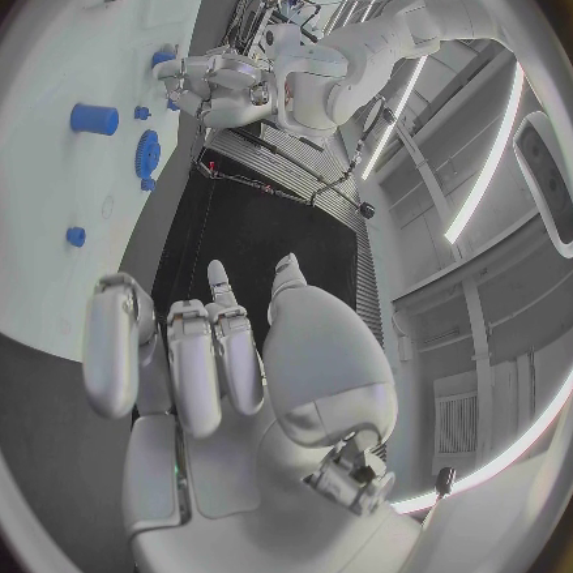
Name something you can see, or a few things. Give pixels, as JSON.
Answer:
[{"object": "board", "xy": [45, 179]}]

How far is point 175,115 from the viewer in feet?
0.761

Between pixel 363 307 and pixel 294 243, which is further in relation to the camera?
pixel 363 307

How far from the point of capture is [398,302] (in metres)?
1.962

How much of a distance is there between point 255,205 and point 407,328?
7.064 feet

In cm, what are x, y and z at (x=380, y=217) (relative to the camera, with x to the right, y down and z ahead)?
(142.6, -82.3, 237.1)

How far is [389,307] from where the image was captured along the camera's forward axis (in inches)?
73.22

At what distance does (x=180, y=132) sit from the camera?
31.0 centimetres

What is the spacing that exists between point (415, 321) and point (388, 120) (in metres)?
2.037

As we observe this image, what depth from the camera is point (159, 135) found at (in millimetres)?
205

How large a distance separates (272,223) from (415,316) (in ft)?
7.330

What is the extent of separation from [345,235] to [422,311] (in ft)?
4.844

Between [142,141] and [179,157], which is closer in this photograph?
[142,141]

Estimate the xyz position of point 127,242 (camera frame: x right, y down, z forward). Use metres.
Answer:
(-0.248, -0.055, 0.201)

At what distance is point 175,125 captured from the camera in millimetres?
252

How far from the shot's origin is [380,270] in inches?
76.73

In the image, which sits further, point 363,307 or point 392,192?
point 392,192

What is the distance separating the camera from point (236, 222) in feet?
3.025
